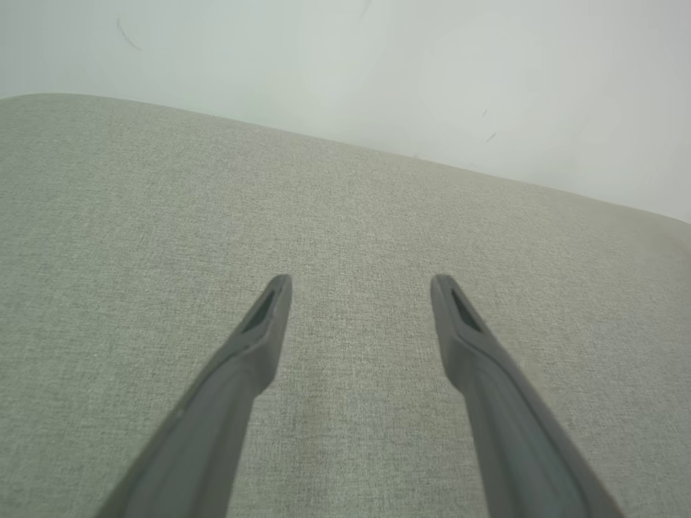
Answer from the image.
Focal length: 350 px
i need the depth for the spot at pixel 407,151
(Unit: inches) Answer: Roughly 23.1 in.
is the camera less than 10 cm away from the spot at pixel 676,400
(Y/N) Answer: N.
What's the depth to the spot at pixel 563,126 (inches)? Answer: Looks like 22.4 in.
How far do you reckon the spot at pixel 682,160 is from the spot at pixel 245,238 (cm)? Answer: Roughly 83.4 cm.
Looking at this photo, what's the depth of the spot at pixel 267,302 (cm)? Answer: Approximately 9.9 cm.
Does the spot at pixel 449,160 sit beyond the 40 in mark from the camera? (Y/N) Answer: N.
